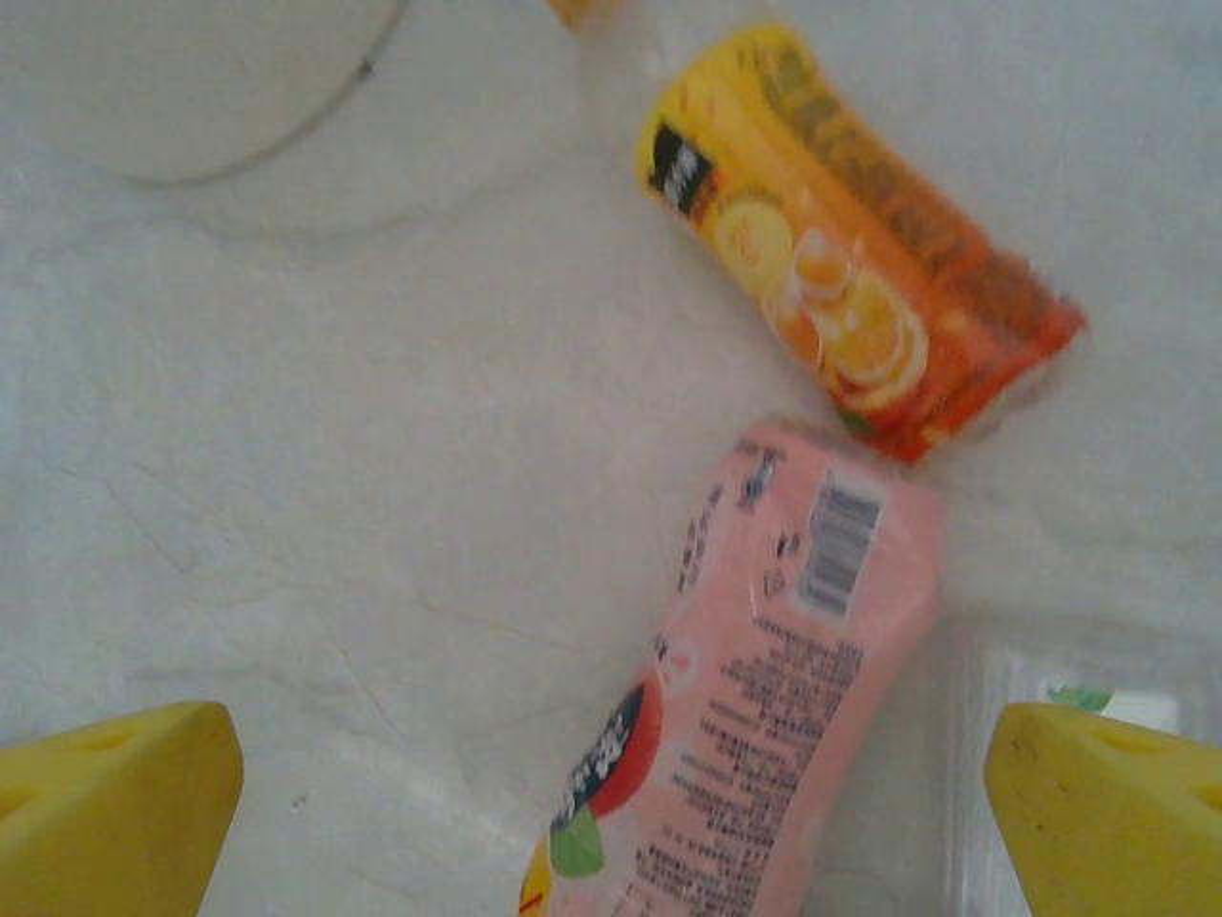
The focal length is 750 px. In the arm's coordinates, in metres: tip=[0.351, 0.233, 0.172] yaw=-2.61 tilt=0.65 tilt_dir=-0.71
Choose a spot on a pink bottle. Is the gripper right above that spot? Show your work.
Pink bottle: at (783, 688)
Spot straight below the gripper: (705, 661)
Gap right in the image ≈ 0.019 m
Gap up in the image ≈ -0.007 m
Image right, in the arm's axes = (cos(yaw), sin(yaw)) = (cos(-2.61), sin(-2.61)) = (-0.862, -0.507)
Image up, in the arm's axes = (-sin(yaw), cos(yaw)) = (0.507, -0.862)
Move = gap right · image right + gap up · image up = 0.019 · (-0.862, -0.507) + (-0.007) · (0.507, -0.862) = (-0.020, -0.004) m
New position = tip + move = (0.351, 0.233) + (-0.020, -0.004) = (0.331, 0.229) m
Distance to move = √((-0.020)² + (-0.004)²) = 0.02040 m
Lined up (within 0.02 m)? 0.02040 ≥ 0.02, so no
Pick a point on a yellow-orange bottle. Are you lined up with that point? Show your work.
Yellow-orange bottle: at (858, 249)
Spot straight below the gripper: (705, 661)
Gap right in the image ≈ 0.042 m
Gap up in the image ≈ 0.102 m
Image right, in the arm's axes = (cos(yaw), sin(yaw)) = (cos(-2.61), sin(-2.61)) = (-0.862, -0.507)
Image up, in the arm's axes = (-sin(yaw), cos(yaw)) = (0.507, -0.862)
Move = gap right · image right + gap up · image up = 0.042 · (-0.862, -0.507) + 0.102 · (0.507, -0.862) = (0.016, -0.109) m
New position = tip + move = (0.351, 0.233) + (0.016, -0.109) = (0.367, 0.124) m
Distance to move = √(0.016² + (-0.109)²) = 0.110 m
Lined up (within 0.02 m)? 0.110 ≥ 0.02, so no
